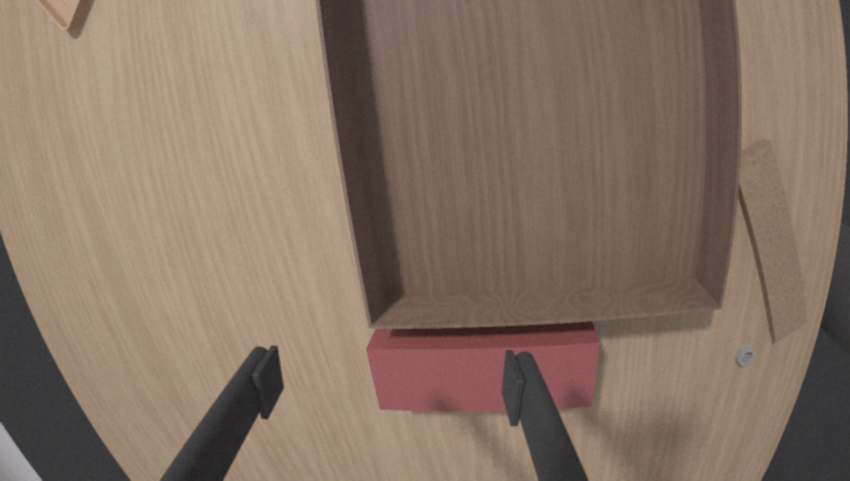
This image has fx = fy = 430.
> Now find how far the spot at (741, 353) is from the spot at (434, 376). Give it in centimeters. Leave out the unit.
20.3
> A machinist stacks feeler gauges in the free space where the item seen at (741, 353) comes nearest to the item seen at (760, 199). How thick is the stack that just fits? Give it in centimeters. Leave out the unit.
1.6
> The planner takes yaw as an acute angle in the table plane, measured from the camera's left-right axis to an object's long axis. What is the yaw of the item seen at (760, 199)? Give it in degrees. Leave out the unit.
57
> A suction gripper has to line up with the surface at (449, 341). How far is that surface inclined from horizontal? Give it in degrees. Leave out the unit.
90
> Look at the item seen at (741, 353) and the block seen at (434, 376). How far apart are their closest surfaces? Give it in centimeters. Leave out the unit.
11.0
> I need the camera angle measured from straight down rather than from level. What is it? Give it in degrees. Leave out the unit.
23
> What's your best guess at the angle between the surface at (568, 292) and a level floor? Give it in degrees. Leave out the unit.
89
